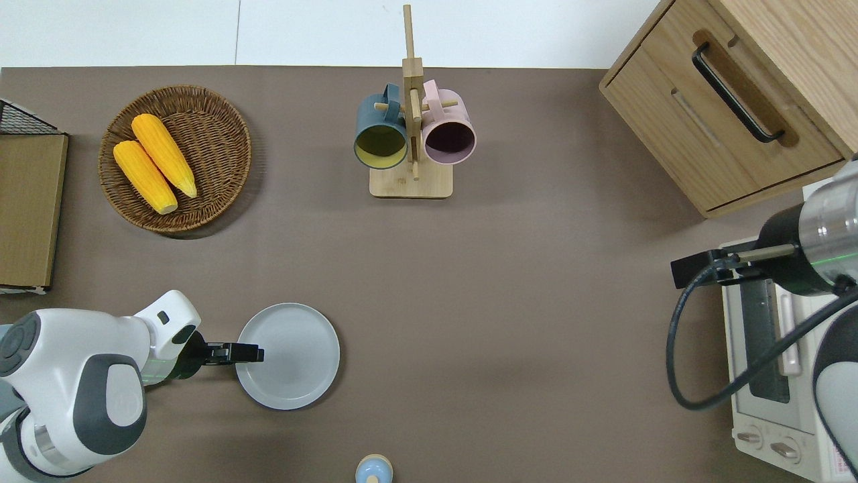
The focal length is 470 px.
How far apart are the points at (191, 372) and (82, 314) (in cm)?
18.1
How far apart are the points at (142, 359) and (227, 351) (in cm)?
12.4
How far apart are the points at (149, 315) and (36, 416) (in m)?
0.168
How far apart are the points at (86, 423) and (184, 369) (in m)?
0.177
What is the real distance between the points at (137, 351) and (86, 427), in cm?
11.4
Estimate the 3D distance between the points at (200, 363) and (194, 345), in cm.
3.0
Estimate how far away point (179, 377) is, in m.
0.664
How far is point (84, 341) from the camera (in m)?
0.518
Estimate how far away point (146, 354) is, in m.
0.588
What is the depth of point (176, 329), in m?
0.611
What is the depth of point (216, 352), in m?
0.700
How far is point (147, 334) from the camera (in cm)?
59.8
